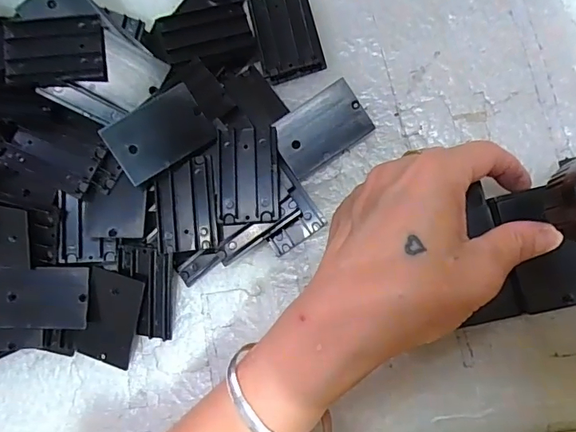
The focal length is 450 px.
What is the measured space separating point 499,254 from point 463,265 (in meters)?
0.023

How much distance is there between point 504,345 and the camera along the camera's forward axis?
0.241 meters

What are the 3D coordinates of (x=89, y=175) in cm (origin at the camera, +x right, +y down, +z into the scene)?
(-11.3, -2.3, 25.7)

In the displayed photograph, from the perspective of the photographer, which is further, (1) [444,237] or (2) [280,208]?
(2) [280,208]

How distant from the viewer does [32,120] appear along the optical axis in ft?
0.848

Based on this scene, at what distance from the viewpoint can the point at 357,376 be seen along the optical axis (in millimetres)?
176

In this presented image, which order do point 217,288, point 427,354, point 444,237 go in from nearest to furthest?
point 444,237
point 427,354
point 217,288

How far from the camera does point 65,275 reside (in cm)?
26.3

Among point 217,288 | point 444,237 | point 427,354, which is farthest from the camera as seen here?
point 217,288

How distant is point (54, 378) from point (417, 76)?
29.0 cm

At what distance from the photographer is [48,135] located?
259 mm

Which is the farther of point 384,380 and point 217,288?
point 217,288

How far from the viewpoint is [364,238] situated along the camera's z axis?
186 mm

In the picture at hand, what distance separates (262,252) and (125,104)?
11.9 cm

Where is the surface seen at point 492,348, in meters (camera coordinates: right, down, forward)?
(0.110, 0.071, 0.241)

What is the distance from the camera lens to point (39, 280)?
26.2cm

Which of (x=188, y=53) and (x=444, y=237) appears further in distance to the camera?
(x=188, y=53)

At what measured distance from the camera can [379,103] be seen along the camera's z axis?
0.271 meters

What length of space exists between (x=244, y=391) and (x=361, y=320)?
2.29 inches

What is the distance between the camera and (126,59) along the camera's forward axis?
0.868 ft

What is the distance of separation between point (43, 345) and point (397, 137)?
0.818ft

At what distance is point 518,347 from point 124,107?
258 mm

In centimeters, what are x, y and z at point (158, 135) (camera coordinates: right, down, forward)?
(-7.3, -4.6, 25.4)
